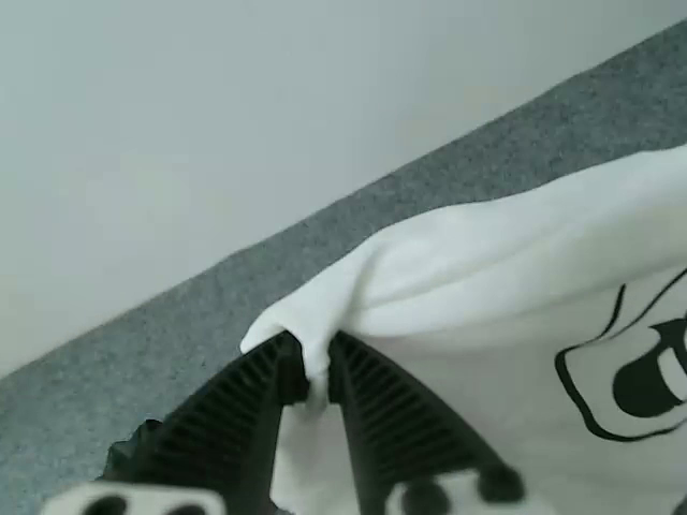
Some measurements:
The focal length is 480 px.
### Quick one: depth of point (147, 29)? Use a full sentence.
From the viewpoint of this photo, point (147, 29) is 39.9 cm away.

### how far away is point (595, 117) from the camera in this shot
Use a full sentence.
The distance from the camera to point (595, 117) is 49.0 cm.

### Tell me the distance from the viewpoint to point (295, 79). Use a full sentence.
The camera is separated from point (295, 79) by 45.7 cm.

### Point (288, 57) vs point (306, 355): is the first one farther from the camera?
Yes

